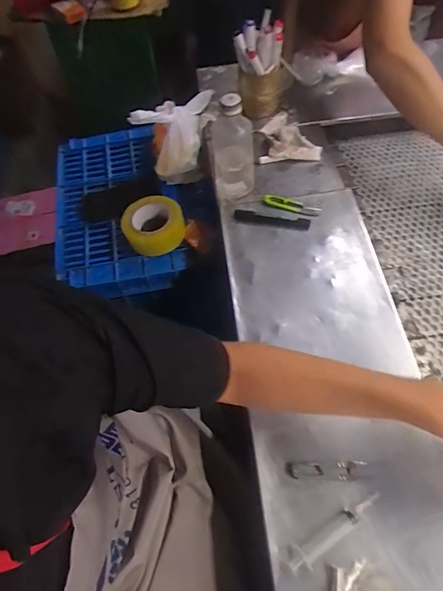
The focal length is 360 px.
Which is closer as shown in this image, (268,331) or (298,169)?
(268,331)

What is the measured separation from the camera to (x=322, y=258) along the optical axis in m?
0.596

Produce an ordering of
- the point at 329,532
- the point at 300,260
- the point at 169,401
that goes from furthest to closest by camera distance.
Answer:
the point at 300,260
the point at 329,532
the point at 169,401

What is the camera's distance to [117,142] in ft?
2.948

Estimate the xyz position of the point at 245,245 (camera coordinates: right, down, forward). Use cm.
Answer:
(4.1, -8.5, 62.1)

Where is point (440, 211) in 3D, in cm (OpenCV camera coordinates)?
(41.4, -15.9, 68.2)

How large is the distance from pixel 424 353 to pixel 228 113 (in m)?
0.462

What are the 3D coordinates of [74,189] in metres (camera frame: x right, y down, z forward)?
(-0.353, -0.253, 0.866)

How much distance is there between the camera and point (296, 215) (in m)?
0.639

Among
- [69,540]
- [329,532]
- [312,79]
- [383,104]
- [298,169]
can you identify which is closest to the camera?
[69,540]

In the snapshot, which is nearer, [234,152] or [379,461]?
[379,461]

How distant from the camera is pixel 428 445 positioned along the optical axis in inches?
19.28

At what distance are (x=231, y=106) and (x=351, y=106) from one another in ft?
1.526

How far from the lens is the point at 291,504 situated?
0.442 meters

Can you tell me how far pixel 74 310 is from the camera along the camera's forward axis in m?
0.225

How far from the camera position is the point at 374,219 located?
26.67 inches

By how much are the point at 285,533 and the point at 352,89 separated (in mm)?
880

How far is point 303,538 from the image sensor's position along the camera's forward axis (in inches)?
16.89

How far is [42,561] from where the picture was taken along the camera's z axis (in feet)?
0.727

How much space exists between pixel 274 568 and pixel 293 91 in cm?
82.1

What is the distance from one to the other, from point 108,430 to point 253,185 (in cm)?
46.9

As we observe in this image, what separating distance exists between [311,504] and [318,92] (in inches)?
31.29

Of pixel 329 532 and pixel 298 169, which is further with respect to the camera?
pixel 298 169
